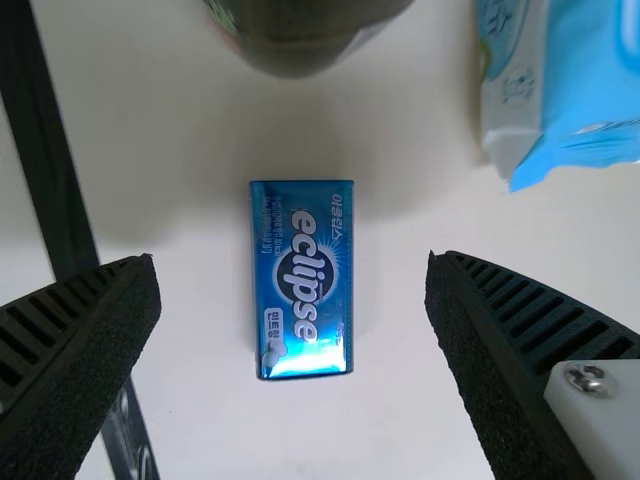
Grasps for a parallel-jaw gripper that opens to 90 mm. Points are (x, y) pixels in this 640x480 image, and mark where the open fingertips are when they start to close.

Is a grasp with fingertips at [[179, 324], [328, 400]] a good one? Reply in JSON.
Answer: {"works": false, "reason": "slips"}

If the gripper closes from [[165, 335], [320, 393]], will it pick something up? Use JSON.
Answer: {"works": false, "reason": "slips"}

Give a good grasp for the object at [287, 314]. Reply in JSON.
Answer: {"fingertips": [[229, 278], [371, 273]]}

